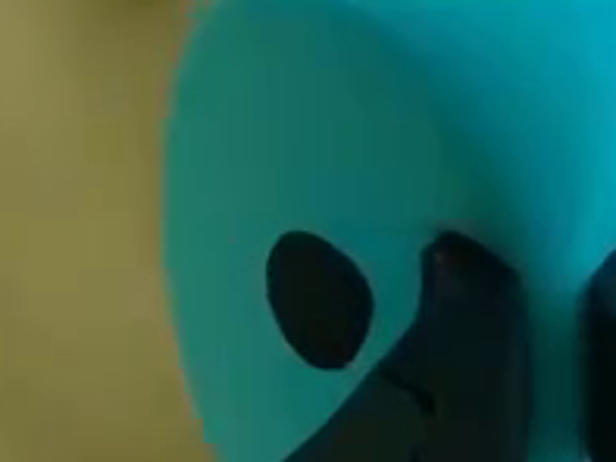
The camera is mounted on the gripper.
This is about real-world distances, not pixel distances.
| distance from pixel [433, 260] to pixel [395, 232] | 0.006 meters. |
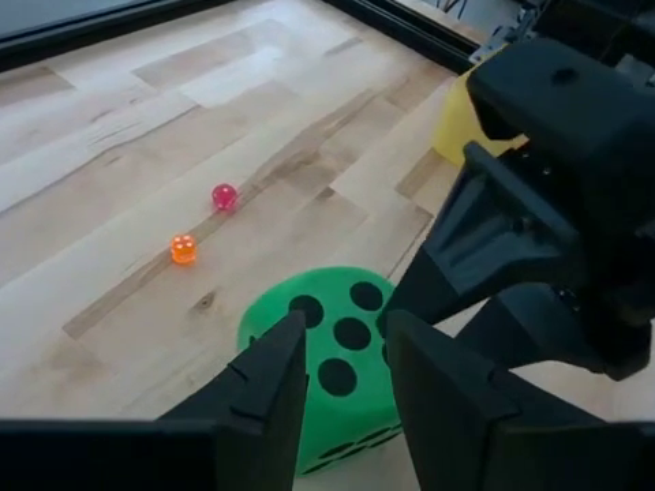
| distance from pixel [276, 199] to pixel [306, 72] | 0.207 meters. |
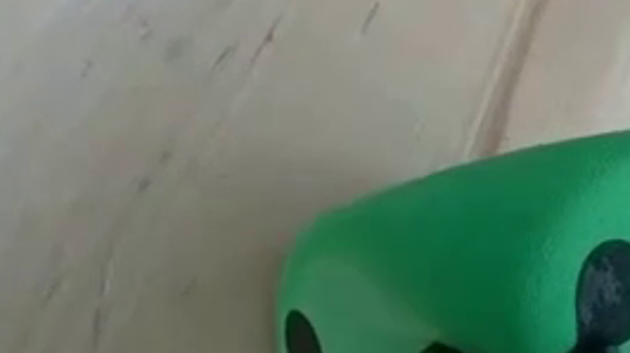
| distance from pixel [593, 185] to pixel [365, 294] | 0.037 meters. |
